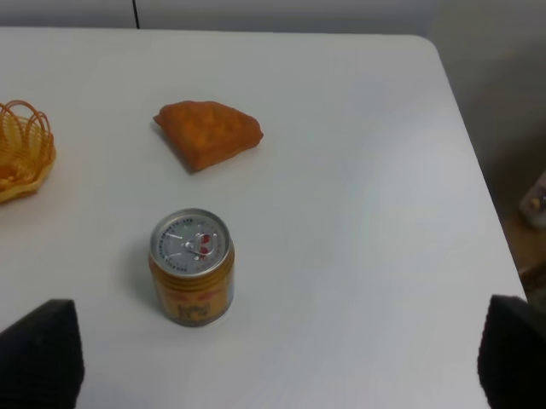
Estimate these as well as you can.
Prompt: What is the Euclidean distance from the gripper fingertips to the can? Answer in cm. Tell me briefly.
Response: My estimate: 26 centimetres.

